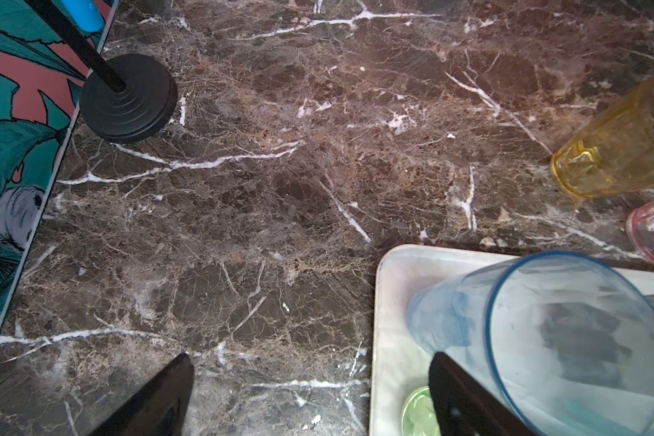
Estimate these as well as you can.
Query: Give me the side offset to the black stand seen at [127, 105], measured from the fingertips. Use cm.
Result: 21.2 to the left
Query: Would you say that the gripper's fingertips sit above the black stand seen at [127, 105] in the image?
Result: no
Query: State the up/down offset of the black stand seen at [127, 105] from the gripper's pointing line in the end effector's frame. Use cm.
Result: 6.6 up
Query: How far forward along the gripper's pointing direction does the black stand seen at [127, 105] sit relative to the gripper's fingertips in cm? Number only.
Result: 26.1
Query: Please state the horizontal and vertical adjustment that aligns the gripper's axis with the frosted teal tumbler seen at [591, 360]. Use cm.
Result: 15.5 to the right, then 4.0 down
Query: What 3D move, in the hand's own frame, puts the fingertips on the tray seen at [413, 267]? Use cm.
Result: 10.6 to the right, then 6.9 down, then 15.1 forward
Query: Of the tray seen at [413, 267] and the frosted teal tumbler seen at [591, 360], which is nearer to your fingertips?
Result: frosted teal tumbler
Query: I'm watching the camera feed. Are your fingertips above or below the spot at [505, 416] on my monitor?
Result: above
